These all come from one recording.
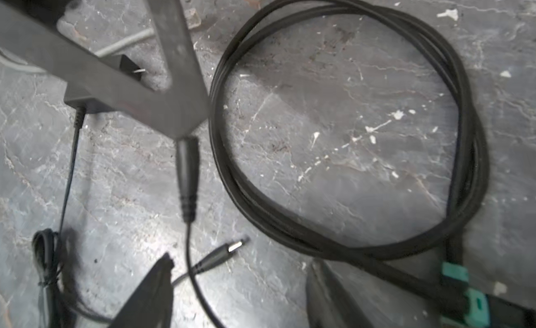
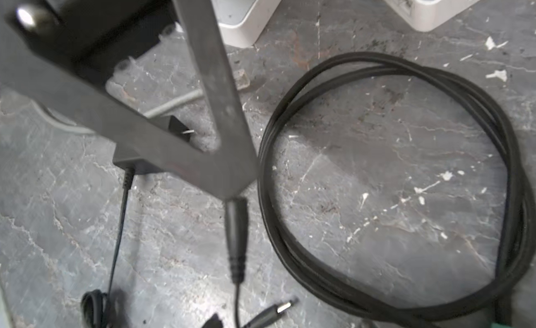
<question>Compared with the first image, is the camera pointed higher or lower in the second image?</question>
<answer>Higher</answer>
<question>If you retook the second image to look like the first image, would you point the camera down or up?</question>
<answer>Down</answer>
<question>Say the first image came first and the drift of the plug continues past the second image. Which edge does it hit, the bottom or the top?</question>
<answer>The bottom</answer>
